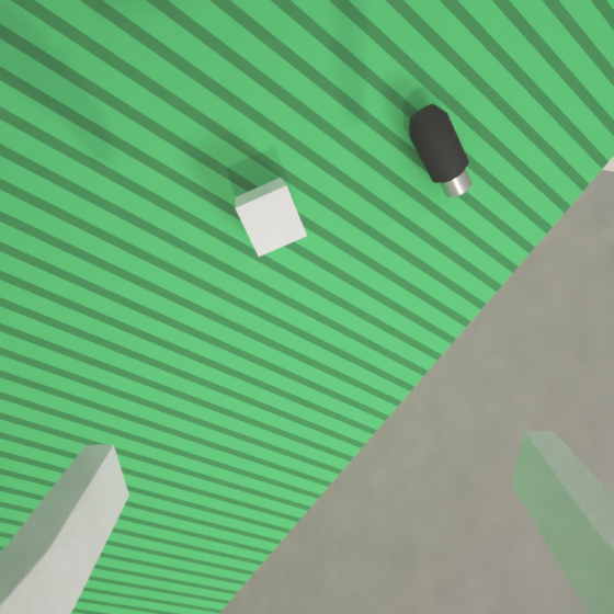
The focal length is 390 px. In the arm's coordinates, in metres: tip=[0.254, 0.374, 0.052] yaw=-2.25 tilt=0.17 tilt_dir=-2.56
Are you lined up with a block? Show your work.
Block: at (270, 216)
Spot straight below the gripper: (273, 275)
Gap right in the image ≈ -0.001 m
Gap up in the image ≈ 0.041 m
Image right, in the arm's axes = (cos(yaw), sin(yaw)) = (cos(-2.25), sin(-2.25)) = (-0.628, -0.778)
Image up, in the arm's axes = (-sin(yaw), cos(yaw)) = (0.778, -0.628)
Move = gap right × image right + gap up × image up = -0.001 × (-0.628, -0.778) + 0.041 × (0.778, -0.628) = (0.033, -0.025) m
New position = tip + move = (0.254, 0.374) + (0.033, -0.025) = (0.287, 0.349) m
Distance to move = √(0.033² + (-0.025)²) = 0.041 m
Lined up (within 0.02 m)? 0.041 ≥ 0.02, so no
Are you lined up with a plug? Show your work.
Plug: at (440, 149)
Spot straight below the gripper: (273, 275)
Gap right in the image ≈ 0.087 m
Gap up in the image ≈ 0.068 m
Image right, in the arm's axes = (cos(yaw), sin(yaw)) = (cos(-2.25), sin(-2.25)) = (-0.628, -0.778)
Image up, in the arm's axes = (-sin(yaw), cos(yaw)) = (0.778, -0.628)
Move = gap right × image right + gap up × image up = 0.087 × (-0.628, -0.778) + 0.068 × (0.778, -0.628) = (-0.002, -0.110) m
New position = tip + move = (0.254, 0.374) + (-0.002, -0.110) = (0.252, 0.264) m
Distance to move = √((-0.002)² + (-0.110)²) = 0.110 m
Lined up (within 0.02 m)? 0.110 ≥ 0.02, so no
